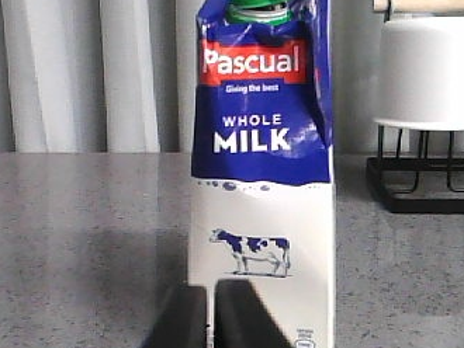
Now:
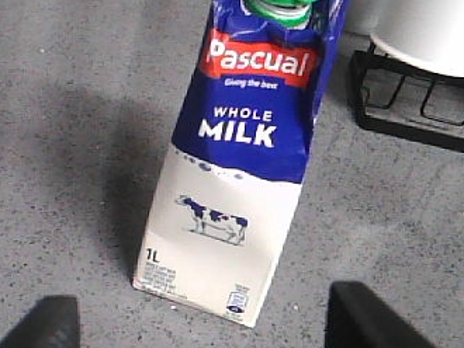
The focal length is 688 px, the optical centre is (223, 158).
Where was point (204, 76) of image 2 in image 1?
[205, 86]
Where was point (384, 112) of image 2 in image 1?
[412, 195]
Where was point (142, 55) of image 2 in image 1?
[162, 198]
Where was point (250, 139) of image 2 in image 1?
[267, 146]
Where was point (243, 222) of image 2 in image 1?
[284, 243]
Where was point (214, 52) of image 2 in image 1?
[209, 61]
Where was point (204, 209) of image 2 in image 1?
[241, 240]
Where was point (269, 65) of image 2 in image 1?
[264, 67]
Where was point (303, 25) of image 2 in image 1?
[285, 22]
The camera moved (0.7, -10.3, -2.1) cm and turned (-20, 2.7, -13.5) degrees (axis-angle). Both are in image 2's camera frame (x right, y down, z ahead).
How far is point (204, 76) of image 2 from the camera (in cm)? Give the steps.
Same point in image 1: (205, 86)
Lens distortion: small
Without the rotation = (205, 86) rotated by (20, -2.7, 13.5) degrees = (219, -182)
Parallax in y = -182 − 76 = -258 px
Pixels from centre = -182 − 158 = -340 px
Depth = (focal length × move down − pixels from centre × move ahead) / parallax = (688 × (-10.3) − (-340) × (-2.1)) / (-258) = (-7086.4 − 714) / (-258) = -7800.4 / (-258) = 30.2 cm
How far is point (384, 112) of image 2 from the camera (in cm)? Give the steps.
Same point in image 1: (412, 195)
Lens distortion: small
Without the rotation = (412, 195) rotated by (20, -2.7, 13.5) degrees = (398, -7)
Parallax in y = -7 − 112 = -119 px
Pixels from centre = -7 − 158 = -165 px
Depth = (focal length × move down − pixels from centre × move ahead) / parallax = (688 × (-10.3) − (-165) × (-2.1)) / (-119) = (-7086.4 − 346.5) / (-119) = -7432.9 / (-119) = 62.5 cm
